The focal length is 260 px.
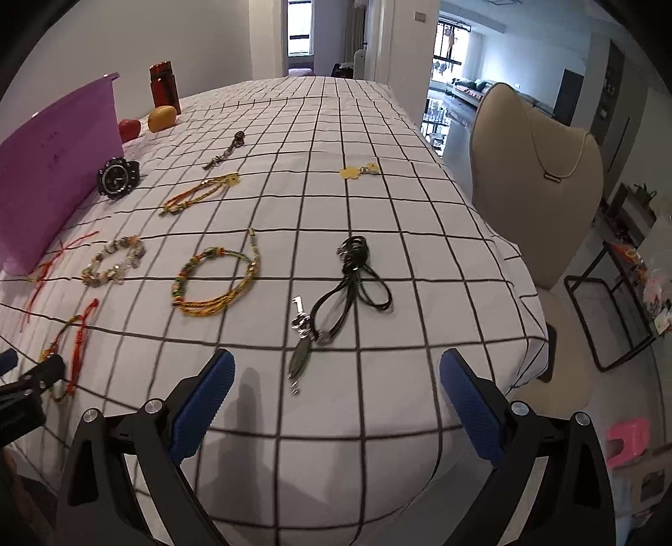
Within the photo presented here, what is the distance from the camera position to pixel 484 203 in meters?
0.435

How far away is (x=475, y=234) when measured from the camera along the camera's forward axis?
196 millimetres

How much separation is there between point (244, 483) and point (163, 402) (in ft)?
0.189

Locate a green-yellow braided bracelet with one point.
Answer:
(216,279)

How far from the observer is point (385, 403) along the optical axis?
115 millimetres

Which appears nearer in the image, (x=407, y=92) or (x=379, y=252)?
(x=379, y=252)

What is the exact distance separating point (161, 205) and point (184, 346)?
6.87 inches

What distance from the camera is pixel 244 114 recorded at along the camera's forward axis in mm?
412

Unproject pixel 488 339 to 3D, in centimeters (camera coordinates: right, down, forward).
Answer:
(9.3, 3.2, 13.7)

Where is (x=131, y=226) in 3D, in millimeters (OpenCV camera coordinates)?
(-208, -61, 195)

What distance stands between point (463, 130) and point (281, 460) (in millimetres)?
4519

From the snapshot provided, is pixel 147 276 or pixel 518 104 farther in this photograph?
pixel 518 104

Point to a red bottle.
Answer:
[165, 86]

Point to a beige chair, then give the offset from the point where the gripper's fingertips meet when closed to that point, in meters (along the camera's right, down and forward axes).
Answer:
(542,168), offset (0.437, -0.288, 0.247)

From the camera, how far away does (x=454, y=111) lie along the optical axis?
384.1 centimetres

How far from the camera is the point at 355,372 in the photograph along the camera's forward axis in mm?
125

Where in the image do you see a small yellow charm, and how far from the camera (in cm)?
(355, 171), 24.6 cm

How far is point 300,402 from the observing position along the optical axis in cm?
11.4

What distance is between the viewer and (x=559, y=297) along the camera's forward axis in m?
0.576

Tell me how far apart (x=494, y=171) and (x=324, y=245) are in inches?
16.24

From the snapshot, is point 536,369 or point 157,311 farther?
point 536,369

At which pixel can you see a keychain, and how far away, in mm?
[227,151], 281 mm
